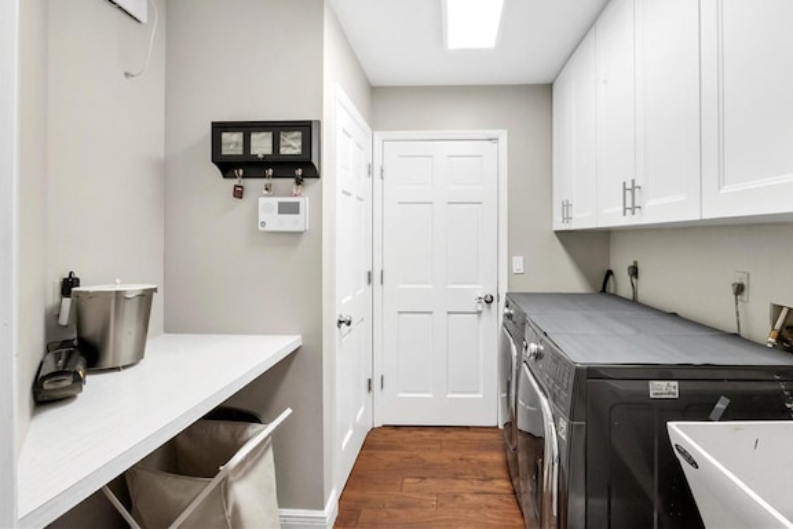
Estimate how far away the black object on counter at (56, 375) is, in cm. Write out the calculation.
Opposite edges: (60, 340), (60, 401)
True size ≈ 16.3 cm
Size in the image = 401 − 340 = 61 px
Focal length ≈ 390 px
Distance from the camera = focal length × true size ÷ size in the image = 390 × 16.3 ÷ 61 = 104.2 cm
